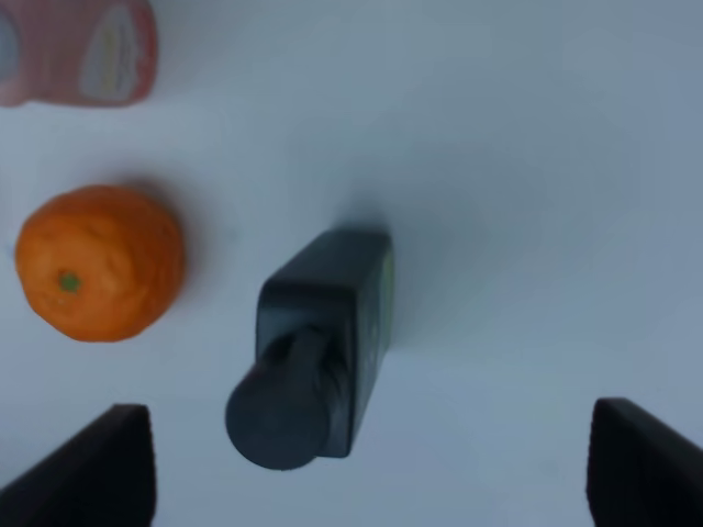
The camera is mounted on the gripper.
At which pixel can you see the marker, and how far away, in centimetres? This photo doesn't show any marker.
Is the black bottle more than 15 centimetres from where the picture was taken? yes
